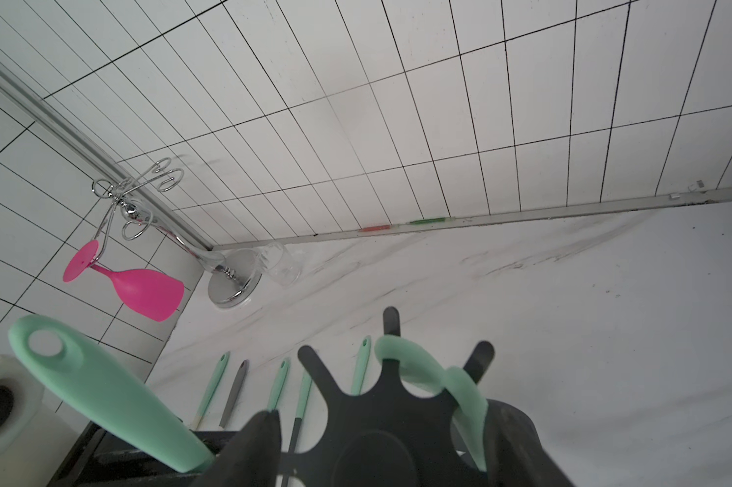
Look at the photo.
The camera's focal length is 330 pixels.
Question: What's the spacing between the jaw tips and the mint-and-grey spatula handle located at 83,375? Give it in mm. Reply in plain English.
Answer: It's 124 mm.

